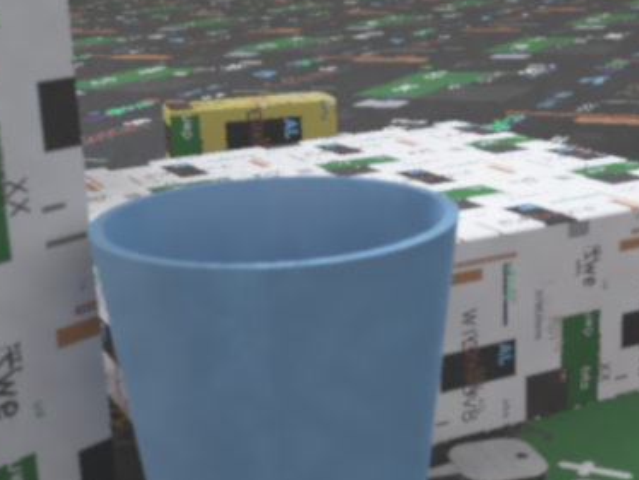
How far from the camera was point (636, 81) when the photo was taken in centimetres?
111.4

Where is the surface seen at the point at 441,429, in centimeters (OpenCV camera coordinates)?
(3.8, 5.9, 34.9)

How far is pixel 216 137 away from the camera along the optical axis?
0.56 m

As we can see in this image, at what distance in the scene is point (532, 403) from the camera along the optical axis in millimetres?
364

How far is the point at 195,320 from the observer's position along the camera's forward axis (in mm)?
215

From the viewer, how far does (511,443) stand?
342mm

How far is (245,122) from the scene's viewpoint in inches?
21.90

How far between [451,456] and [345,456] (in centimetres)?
11.5

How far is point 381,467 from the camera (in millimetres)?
233

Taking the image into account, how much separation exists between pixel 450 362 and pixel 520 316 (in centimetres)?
2.8

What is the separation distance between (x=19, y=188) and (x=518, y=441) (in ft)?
0.59

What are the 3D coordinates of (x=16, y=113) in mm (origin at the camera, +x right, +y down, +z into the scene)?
(-63, -26, 232)

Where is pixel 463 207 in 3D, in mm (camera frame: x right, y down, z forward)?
(48, -11, 375)

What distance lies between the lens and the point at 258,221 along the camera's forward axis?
28.5 centimetres

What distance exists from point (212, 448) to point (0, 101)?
83 mm

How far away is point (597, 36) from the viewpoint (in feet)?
5.10
